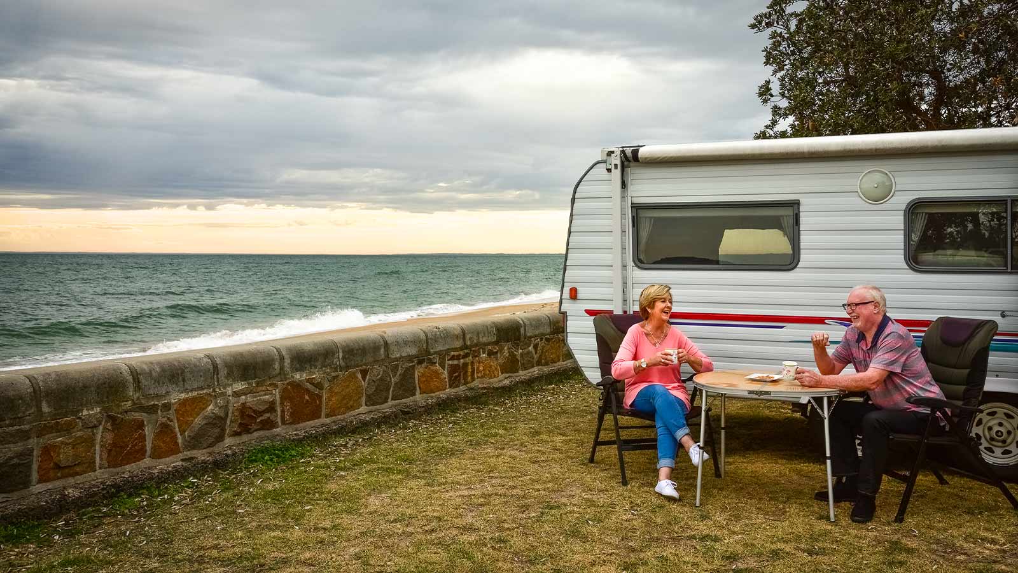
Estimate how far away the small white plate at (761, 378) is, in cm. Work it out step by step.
Endpoints: (746, 376), (781, 379)
Real size ~ 20.6 cm
Size in pixels = sqrt((781 - 746)**2 + (379 - 376)**2) = 35 px
Focal length ~ 790 px
Depth = focal length * real size / size in pixels = 790 * 20.6 / 35 = 465.0 cm
